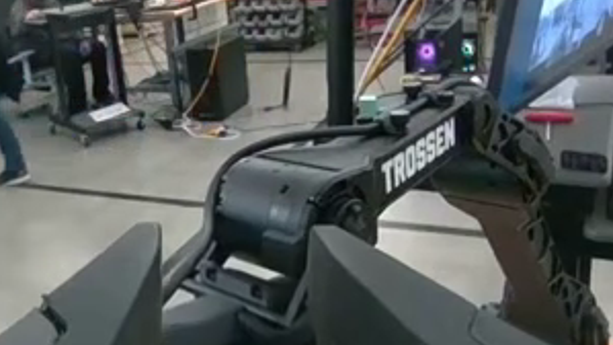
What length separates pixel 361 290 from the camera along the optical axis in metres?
0.085

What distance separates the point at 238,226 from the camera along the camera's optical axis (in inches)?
13.65

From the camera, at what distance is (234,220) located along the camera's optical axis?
0.349 m

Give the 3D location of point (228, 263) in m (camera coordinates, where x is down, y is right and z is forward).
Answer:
(0.050, -0.044, 0.365)

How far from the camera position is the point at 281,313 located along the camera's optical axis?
32.1 centimetres

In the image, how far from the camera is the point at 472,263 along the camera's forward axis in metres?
2.682

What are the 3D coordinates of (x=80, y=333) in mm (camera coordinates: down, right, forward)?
(17, -23, 66)

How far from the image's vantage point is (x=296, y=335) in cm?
31.7

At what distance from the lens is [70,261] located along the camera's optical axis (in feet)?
9.104

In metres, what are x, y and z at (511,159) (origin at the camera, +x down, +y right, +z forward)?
(-0.010, 0.142, 0.510)

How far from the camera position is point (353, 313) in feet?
0.290

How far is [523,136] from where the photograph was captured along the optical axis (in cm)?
50.9
